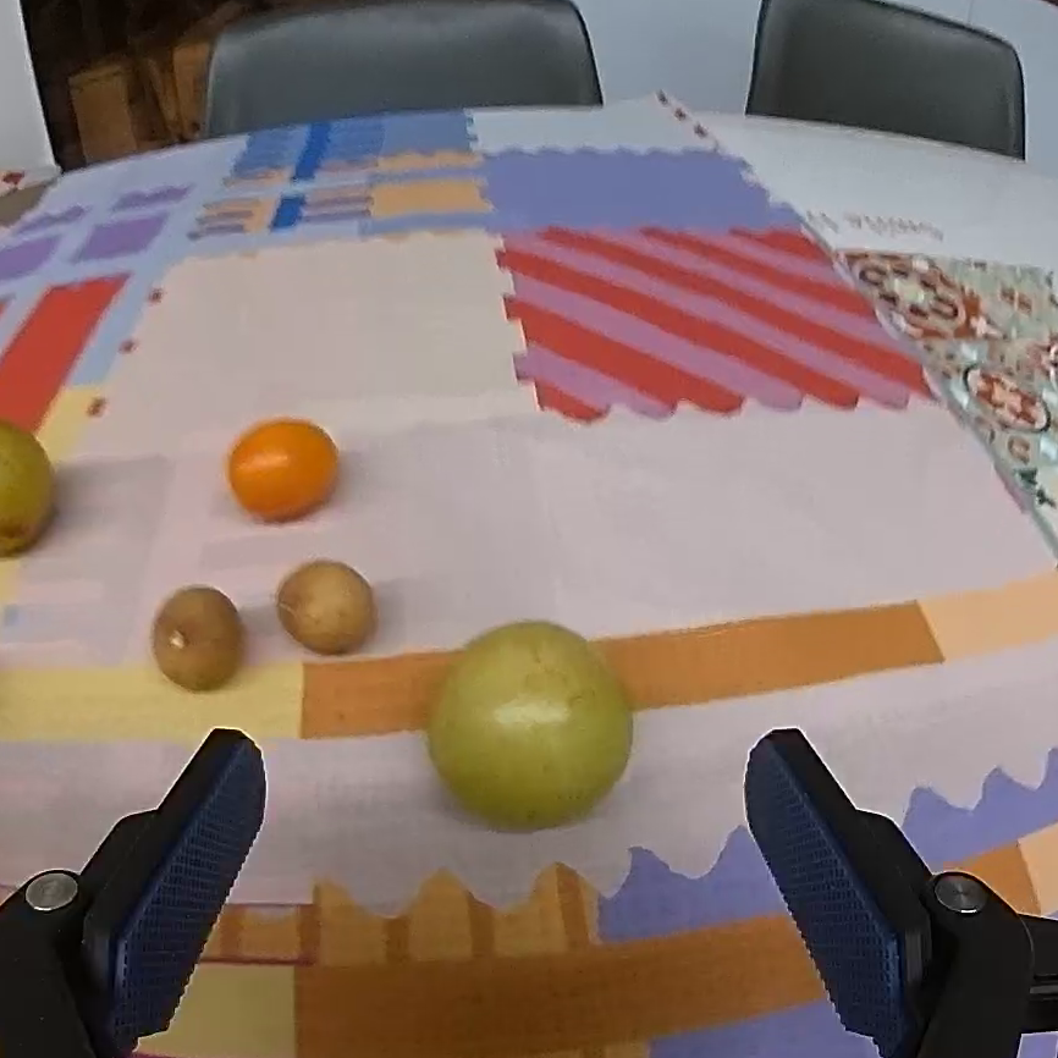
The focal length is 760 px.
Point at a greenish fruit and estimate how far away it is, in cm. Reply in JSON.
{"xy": [530, 727], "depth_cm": 15.3}
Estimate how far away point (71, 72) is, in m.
0.978
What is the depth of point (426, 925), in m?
0.157
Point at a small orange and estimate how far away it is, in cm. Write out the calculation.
Pixel: (280, 463)
Edge pixels: (227, 470), (337, 470)
Size in the image = 337 - 227 = 110 px
Real size ≈ 3.6 cm
Depth = focal length · real size / size in the image = 760 · 3.6 / 110 = 24.9 cm
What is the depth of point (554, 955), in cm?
15.2
